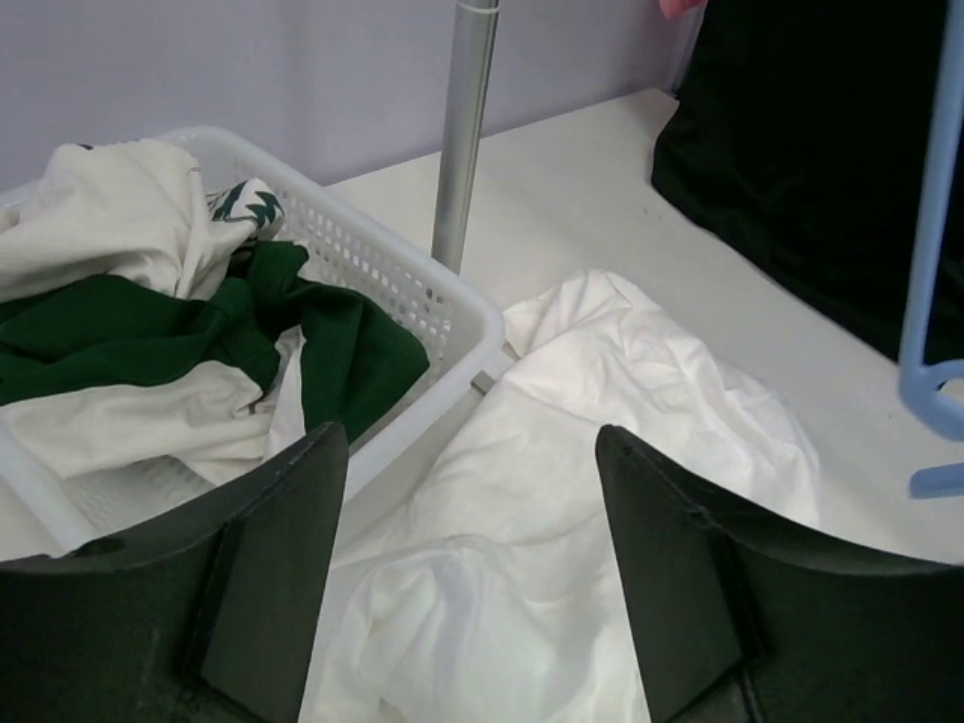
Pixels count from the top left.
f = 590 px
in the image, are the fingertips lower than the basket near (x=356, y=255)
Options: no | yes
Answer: yes
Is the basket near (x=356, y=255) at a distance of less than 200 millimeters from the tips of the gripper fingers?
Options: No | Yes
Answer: No
